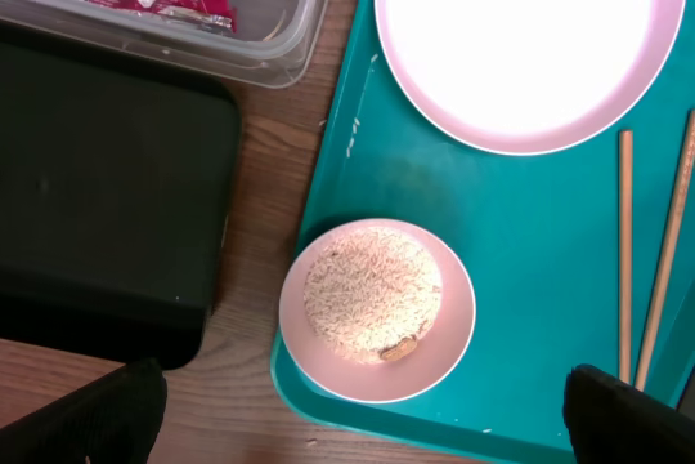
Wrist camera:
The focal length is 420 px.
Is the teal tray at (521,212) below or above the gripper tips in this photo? Above
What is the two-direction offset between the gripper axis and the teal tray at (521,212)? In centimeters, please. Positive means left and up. [-10.9, -4.3]
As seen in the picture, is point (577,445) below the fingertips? Yes
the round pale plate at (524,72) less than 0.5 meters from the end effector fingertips Yes
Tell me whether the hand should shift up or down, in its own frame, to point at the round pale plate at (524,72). up
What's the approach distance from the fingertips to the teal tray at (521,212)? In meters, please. 0.199
